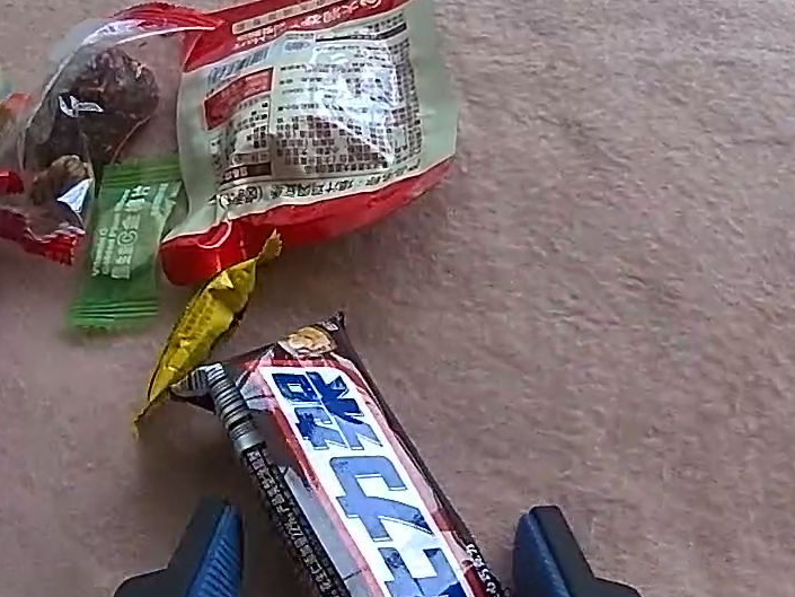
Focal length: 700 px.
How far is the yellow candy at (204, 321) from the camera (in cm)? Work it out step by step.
Real size ≈ 4.3 cm
Edges: (148, 384), (279, 238)
Size in pixels = √((279 − 148)² + (384 − 238)²) = 196 px
Depth = focal length × real size ÷ size in pixels = 700 × 4.3 ÷ 196 = 15.4 cm
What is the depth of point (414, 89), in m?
0.160
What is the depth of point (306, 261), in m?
0.156
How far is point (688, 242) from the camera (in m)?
0.138
